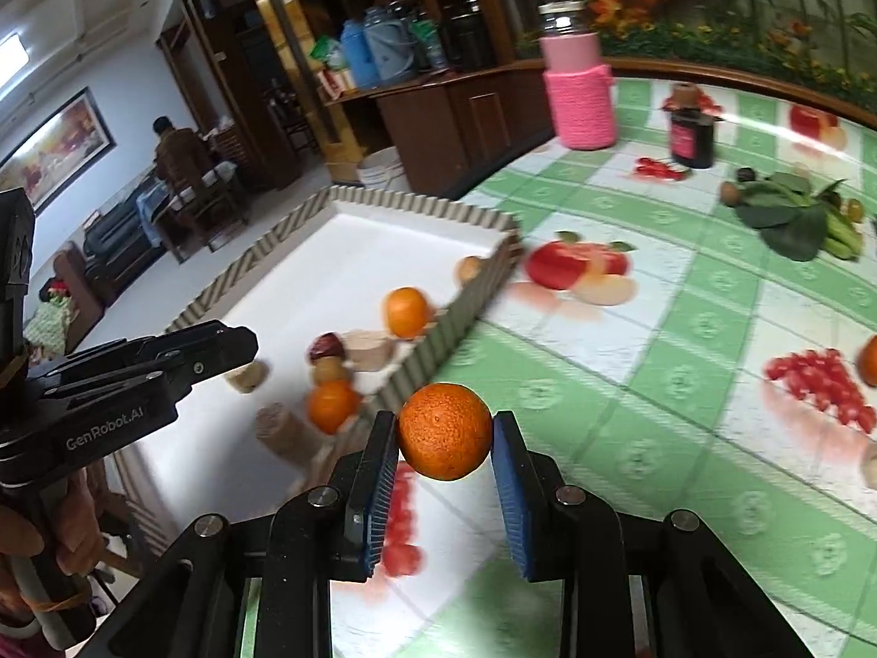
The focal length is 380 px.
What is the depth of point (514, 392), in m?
0.21
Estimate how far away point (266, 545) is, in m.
0.06
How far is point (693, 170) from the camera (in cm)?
32.4
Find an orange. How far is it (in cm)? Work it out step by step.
Pixel: (446, 424)
Edge pixels: (445, 383), (445, 480)
Apparent span = 480 − 383 = 97 px
Real span ≈ 3.0 cm
Distance = focal length × real span ÷ apparent span = 380 × 3.0 ÷ 97 = 11.8 cm
